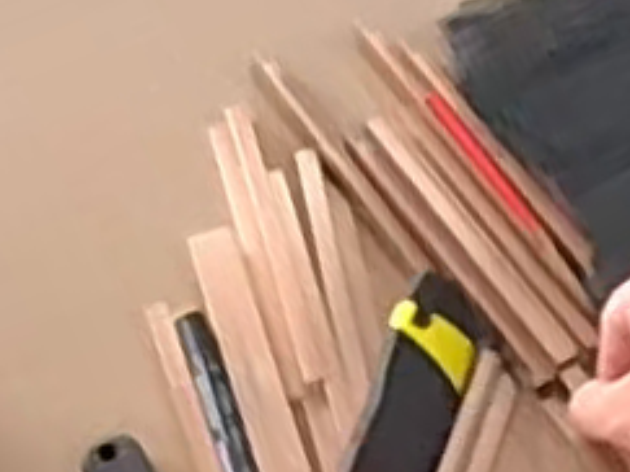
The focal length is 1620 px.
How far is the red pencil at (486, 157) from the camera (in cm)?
76.7
